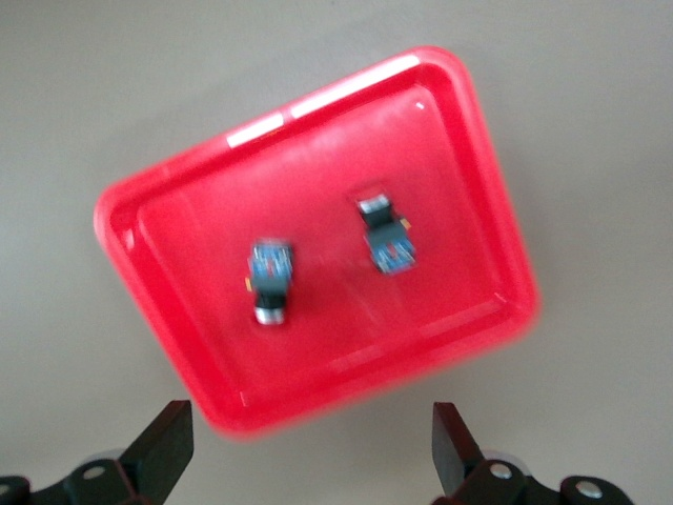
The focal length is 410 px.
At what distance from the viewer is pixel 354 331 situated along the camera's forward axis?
1.304 ft

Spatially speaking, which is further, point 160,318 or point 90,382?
point 90,382

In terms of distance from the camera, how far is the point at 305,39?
1.090ft

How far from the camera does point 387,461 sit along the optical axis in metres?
0.436

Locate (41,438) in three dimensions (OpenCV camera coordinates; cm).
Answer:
(-31.5, 19.1, 42.6)

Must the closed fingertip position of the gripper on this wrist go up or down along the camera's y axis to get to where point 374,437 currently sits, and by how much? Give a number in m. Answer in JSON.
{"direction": "down", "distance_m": 0.128}

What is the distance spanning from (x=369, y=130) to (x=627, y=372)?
0.355 meters

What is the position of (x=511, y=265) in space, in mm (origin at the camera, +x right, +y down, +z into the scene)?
(151, 7, 356)

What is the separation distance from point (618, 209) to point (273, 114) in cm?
31.9

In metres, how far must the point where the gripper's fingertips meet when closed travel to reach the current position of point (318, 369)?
0.248

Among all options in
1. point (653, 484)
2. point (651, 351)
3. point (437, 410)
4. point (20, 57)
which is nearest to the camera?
point (437, 410)

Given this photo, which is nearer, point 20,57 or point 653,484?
point 20,57

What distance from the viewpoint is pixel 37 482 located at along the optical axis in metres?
0.440

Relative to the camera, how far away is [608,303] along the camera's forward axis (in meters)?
0.392

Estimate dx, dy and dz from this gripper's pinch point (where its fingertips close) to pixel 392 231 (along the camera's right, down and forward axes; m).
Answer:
(0.055, -0.083, 0.179)

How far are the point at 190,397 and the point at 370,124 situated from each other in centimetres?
32.0

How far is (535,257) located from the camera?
38.0 centimetres

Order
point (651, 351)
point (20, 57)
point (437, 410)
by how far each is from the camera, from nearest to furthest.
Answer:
point (437, 410), point (20, 57), point (651, 351)

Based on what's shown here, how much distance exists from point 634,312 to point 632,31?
25.3cm

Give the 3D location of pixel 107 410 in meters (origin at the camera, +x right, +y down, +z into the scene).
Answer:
(-0.240, 0.159, 0.419)

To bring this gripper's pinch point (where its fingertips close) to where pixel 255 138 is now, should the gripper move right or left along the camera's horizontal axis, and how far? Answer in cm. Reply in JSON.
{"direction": "left", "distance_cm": 5.8}

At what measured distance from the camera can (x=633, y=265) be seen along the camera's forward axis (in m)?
0.383

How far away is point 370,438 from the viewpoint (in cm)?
42.9

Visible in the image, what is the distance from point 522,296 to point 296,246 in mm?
208

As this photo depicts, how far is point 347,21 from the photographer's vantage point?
32.9 cm

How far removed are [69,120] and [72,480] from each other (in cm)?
34.3

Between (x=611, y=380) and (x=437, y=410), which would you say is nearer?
(x=437, y=410)
